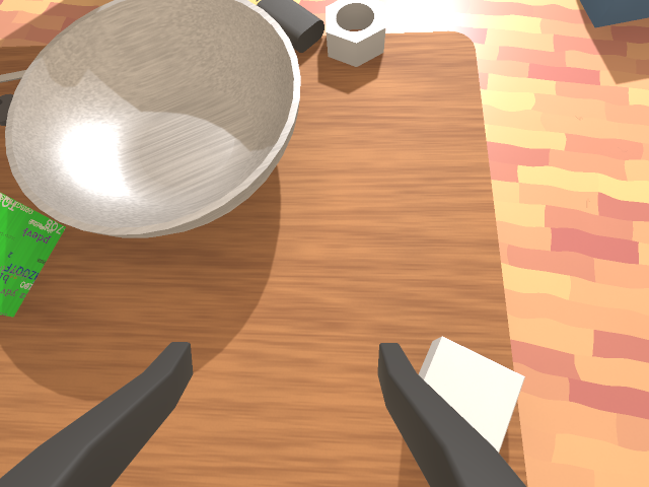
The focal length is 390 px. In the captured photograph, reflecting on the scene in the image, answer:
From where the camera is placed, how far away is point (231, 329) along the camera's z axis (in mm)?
175

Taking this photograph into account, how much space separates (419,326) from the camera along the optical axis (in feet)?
0.557

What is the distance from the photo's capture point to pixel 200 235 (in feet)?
0.630

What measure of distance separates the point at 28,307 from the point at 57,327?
1.9 cm

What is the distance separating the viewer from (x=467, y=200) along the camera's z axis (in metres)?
0.188

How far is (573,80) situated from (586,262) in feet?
0.336

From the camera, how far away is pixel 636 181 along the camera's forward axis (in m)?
0.186

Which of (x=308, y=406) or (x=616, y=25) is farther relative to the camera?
(x=616, y=25)

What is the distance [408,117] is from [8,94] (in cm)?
23.3

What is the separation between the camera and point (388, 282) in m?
0.177

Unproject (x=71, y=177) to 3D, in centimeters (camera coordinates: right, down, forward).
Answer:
(-12.2, -3.2, 18.5)

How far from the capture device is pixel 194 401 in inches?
6.55

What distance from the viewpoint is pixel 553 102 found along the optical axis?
0.204 m

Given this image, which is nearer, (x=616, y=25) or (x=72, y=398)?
(x=72, y=398)

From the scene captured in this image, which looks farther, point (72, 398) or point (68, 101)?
point (68, 101)

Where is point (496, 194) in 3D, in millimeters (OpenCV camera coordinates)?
(84, -24, 189)

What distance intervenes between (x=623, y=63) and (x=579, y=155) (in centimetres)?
6.6
